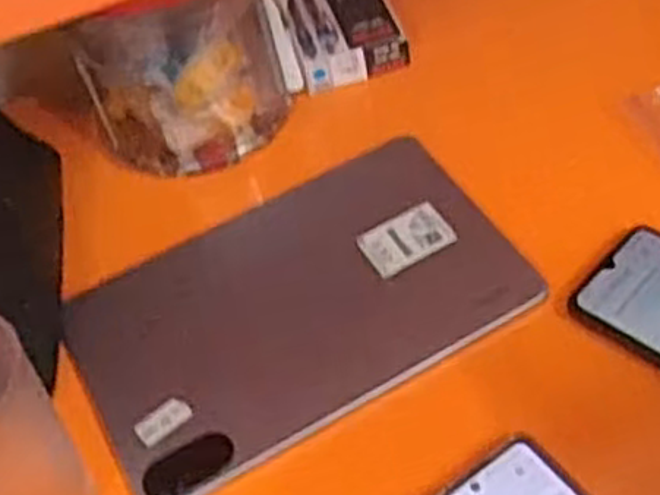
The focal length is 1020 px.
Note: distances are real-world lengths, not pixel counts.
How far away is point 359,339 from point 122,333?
0.141 meters

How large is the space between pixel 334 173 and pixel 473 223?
0.100m

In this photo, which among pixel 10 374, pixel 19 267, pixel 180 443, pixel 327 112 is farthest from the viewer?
pixel 327 112

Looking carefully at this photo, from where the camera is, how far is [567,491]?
1.646 feet

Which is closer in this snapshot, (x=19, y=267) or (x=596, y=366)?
(x=596, y=366)

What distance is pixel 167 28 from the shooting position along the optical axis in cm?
63.1

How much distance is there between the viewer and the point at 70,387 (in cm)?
59.9

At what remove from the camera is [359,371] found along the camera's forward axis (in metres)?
0.575

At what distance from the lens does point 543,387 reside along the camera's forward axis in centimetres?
53.9

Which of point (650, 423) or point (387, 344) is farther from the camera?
point (387, 344)

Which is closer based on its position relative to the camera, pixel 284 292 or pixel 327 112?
pixel 284 292

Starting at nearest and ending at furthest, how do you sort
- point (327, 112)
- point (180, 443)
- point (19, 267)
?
point (180, 443) < point (19, 267) < point (327, 112)

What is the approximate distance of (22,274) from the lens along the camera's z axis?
622 millimetres

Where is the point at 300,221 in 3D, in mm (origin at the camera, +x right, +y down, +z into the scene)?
(-18, -16, 647)

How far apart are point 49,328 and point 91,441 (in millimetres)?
83

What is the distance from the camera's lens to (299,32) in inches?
28.72

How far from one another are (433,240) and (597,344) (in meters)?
0.122

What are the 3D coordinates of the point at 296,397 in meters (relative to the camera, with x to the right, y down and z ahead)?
(-0.018, 0.082, 0.570)

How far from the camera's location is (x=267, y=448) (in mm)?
554

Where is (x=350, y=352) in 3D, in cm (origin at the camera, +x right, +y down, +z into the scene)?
(1.2, 5.9, 58.4)

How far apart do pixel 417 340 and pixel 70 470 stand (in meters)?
0.195

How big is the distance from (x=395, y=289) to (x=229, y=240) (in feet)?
0.374

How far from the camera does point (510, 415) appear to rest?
1.754 ft
